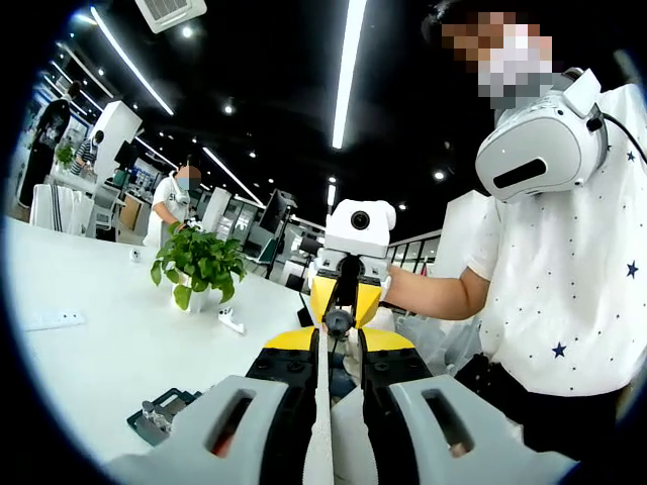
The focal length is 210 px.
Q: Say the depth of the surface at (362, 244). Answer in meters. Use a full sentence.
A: The distance from the camera to the surface at (362, 244) is 0.24 m.
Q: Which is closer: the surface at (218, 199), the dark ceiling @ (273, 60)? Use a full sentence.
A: Between the surface at (218, 199) and the dark ceiling @ (273, 60), the one that comes first in depth is the dark ceiling @ (273, 60).
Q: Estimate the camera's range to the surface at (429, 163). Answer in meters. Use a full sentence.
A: The depth at the surface at (429, 163) is 2.56 m.
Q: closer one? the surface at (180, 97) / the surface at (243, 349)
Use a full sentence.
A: Looking at the surface at (180, 97) and the surface at (243, 349), what sits nearer the lens is the surface at (243, 349).
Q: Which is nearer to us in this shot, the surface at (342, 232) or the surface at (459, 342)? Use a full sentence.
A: From the camera's viewpoint, the closer of the surface at (342, 232) and the surface at (459, 342) is the surface at (342, 232).
